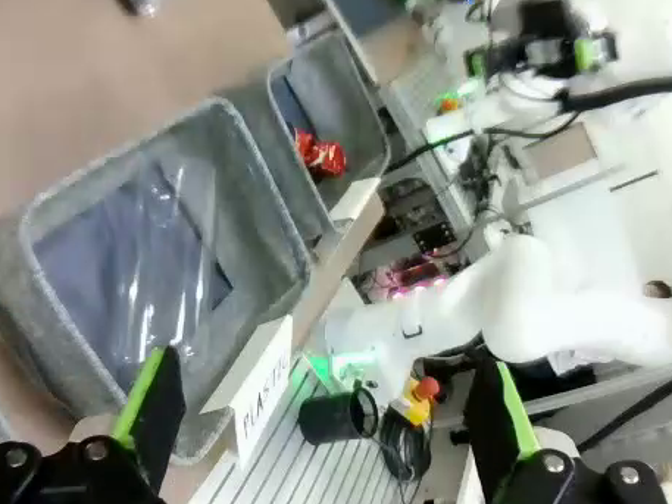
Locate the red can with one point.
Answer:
[321,152]

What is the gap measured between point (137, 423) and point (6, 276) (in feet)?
0.838

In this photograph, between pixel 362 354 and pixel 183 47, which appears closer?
pixel 183 47

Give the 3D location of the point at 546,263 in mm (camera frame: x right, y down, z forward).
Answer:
(309, 19, 744)

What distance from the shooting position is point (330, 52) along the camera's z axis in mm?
788

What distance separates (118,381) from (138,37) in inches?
16.07

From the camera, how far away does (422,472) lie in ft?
3.401

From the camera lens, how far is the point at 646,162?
2472 millimetres

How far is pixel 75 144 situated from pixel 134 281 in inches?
5.73

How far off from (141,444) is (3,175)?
385mm

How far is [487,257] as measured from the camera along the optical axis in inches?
31.98

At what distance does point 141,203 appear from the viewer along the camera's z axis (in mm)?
504

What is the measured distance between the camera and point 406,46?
1943 millimetres

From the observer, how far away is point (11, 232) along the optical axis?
0.940 ft

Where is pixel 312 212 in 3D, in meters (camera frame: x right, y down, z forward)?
(-0.027, -0.047, 0.626)

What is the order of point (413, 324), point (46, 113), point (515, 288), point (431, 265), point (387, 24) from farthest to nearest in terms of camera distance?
point (431, 265)
point (387, 24)
point (413, 324)
point (515, 288)
point (46, 113)

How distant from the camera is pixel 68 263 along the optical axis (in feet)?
1.362

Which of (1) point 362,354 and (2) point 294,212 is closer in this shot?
(2) point 294,212
